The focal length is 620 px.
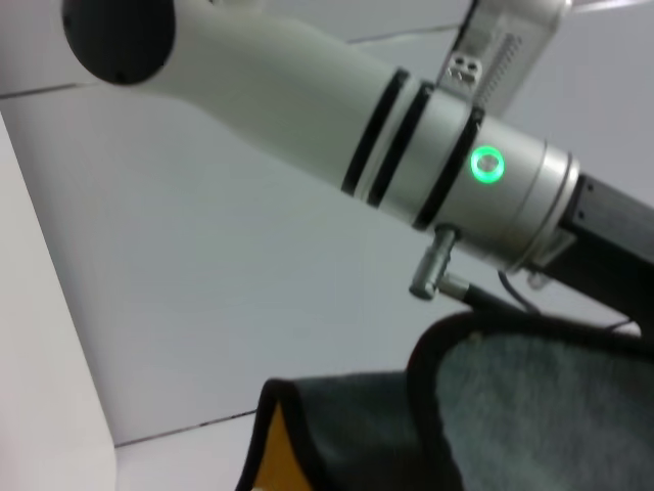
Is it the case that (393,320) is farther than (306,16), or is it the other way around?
(393,320)

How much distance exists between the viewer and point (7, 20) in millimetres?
529

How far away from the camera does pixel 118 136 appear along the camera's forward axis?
60.2 cm

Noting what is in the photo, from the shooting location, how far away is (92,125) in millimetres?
592

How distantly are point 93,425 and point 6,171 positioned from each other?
11.56 inches

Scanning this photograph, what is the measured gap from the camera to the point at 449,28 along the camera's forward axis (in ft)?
1.963

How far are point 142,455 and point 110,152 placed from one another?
14.20 inches

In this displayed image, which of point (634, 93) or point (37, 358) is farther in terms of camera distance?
point (634, 93)

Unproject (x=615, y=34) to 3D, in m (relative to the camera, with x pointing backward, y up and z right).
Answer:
(-0.636, 0.217, 0.287)

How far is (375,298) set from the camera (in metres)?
0.730

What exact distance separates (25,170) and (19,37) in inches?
4.88

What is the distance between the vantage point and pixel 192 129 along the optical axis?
2.004 ft

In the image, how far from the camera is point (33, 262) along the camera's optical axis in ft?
1.863

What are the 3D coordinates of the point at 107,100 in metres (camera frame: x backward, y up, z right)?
(-0.583, 0.137, -0.211)

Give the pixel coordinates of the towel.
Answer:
(512, 409)

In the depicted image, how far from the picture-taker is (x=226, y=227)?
26.01 inches

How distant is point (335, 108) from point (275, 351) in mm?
493
